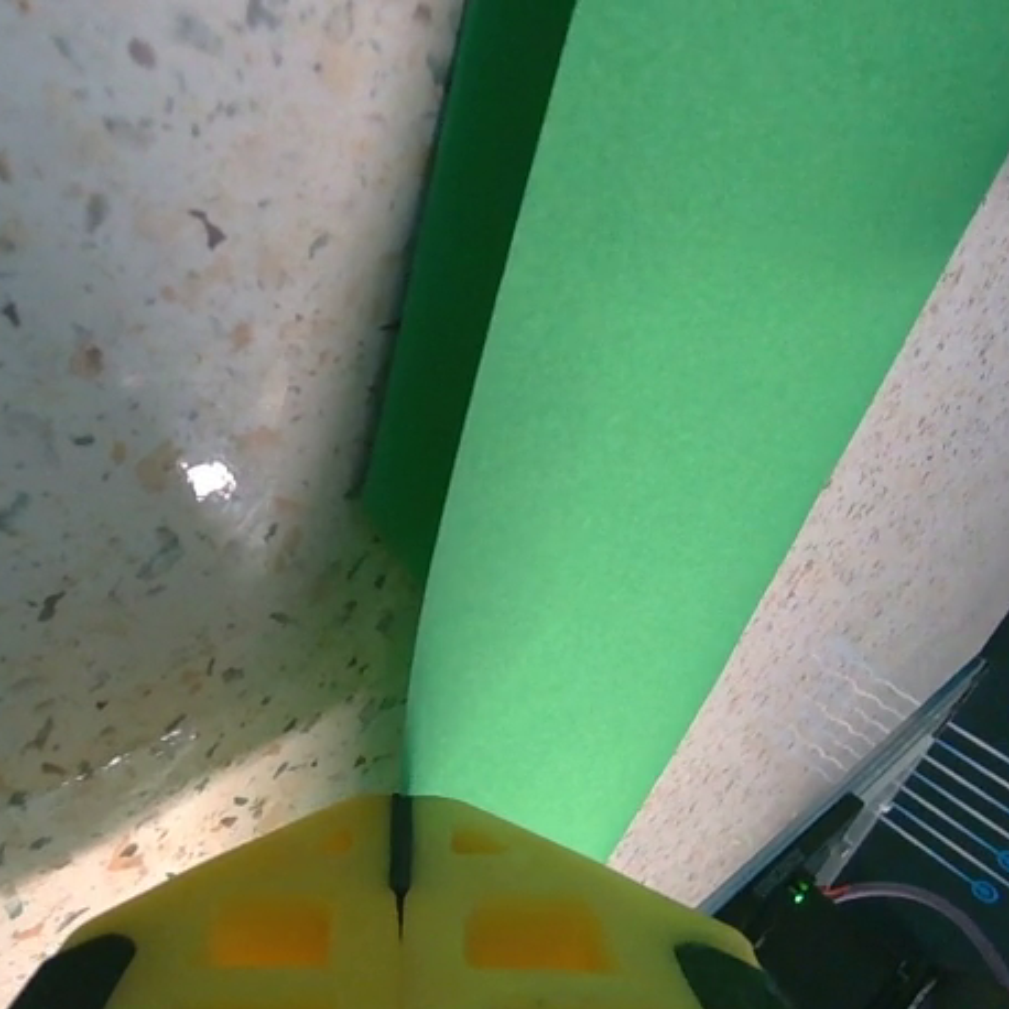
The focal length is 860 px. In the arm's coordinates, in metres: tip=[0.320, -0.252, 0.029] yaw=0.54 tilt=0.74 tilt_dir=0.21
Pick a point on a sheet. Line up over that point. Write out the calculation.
Sheet: at (699, 397)
Where the gripper would land: (306, 741)
Error right in the image: about 0.066 m
Error up in the image: about 0.024 m
Image right, in the arm's axes = (cos(yaw), sin(yaw)) = (cos(0.54), sin(0.54)) = (0.858, 0.514)
Image up, in the arm's axes = (-sin(yaw), cos(yaw)) = (-0.514, 0.858)
Move = error right * image right + error up * image up = 0.066 * (0.858, 0.514) + 0.024 * (-0.514, 0.858) = (0.044, 0.055) m
New position = tip + move = (0.320, -0.252) + (0.044, 0.055) = (0.364, -0.197) m
Length of the move = sqrt(0.044^2 + 0.055^2) = 0.070 m
Lined up before moving (within 0.02 m)? 0.070 >= 0.02, so no
